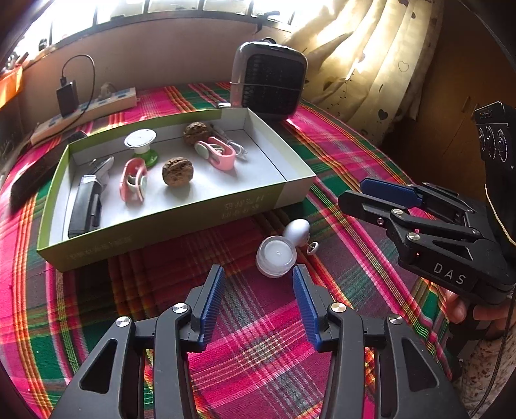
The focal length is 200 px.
Q: Depth reading at the small candle jar seen at <276, 255>?
A: 0.136 metres.
Q: To grasp the small candle jar seen at <276, 255>, what opening width is needed?
A: 0.027 metres.
